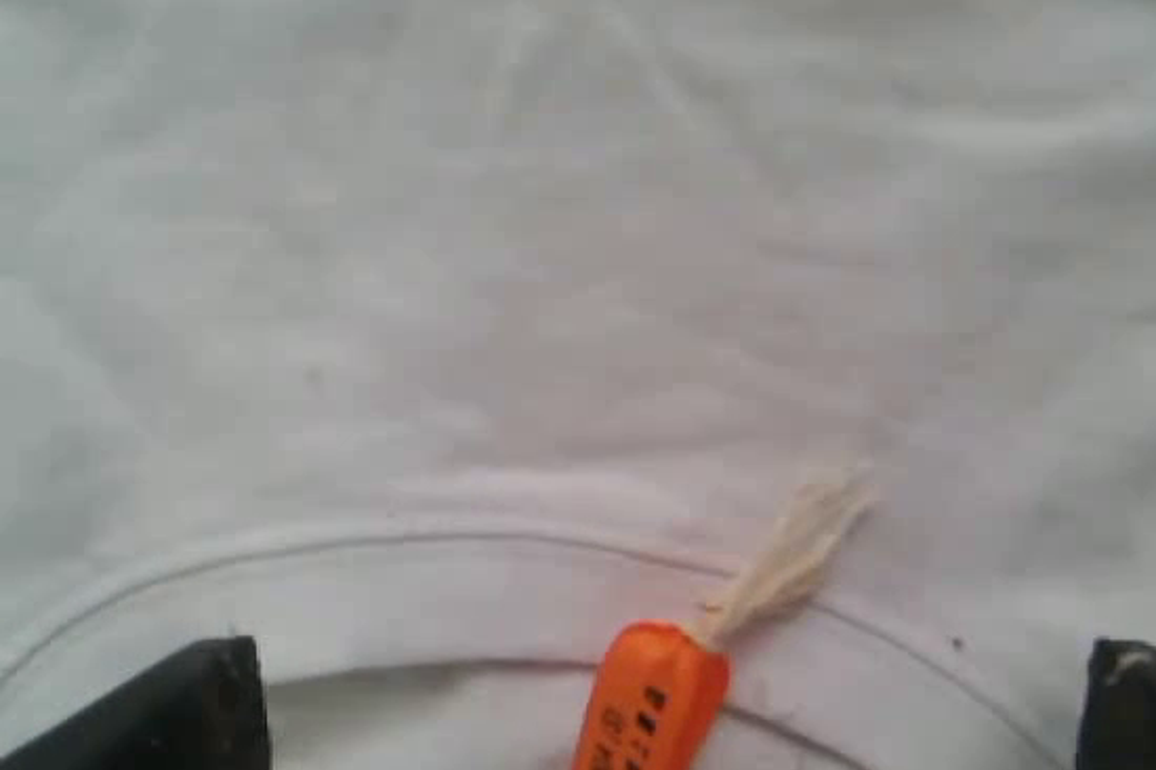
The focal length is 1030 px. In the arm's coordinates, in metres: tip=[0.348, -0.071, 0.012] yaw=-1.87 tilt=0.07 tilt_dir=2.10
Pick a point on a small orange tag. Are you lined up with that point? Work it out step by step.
Small orange tag: pixel (642, 739)
Where the gripper would land: (688, 622)
Error right in the image: about -0.006 m
Error up in the image: about -0.018 m
Image right, in the arm's axes = (cos(yaw), sin(yaw)) = (cos(-1.87), sin(-1.87)) = (-0.295, -0.956)
Image up, in the arm's axes = (-sin(yaw), cos(yaw)) = (0.956, -0.295)
Move = error right * image right + error up * image up = -0.006 * (-0.295, -0.956) + (-0.018) * (0.956, -0.295) = (-0.015, 0.011) m
New position = tip + move = (0.348, -0.071) + (-0.015, 0.011) = (0.333, -0.060) m
Distance to move = sqrt((-0.015)^2 + 0.011^2) = 0.019 m
Lined up (within 0.02 m)? 0.019 < 0.02, so yes
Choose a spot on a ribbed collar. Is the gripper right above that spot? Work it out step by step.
Ribbed collar: pixel (423, 579)
Where the gripper would land: (688, 622)
Error right in the image: about -0.038 m
Error up in the image: about -0.002 m
Image right, in the arm's axes = (cos(yaw), sin(yaw)) = (cos(-1.87), sin(-1.87)) = (-0.295, -0.956)
Image up, in the arm's axes = (-sin(yaw), cos(yaw)) = (0.956, -0.295)
Move = error right * image right + error up * image up = -0.038 * (-0.295, -0.956) + (-0.002) * (0.956, -0.295) = (0.009, 0.037) m
New position = tip + move = (0.348, -0.071) + (0.009, 0.037) = (0.357, -0.034) m
Distance to move = sqrt(0.009^2 + 0.037^2) = 0.038 m
Lined up (within 0.02 m)? 0.038 >= 0.02, so no
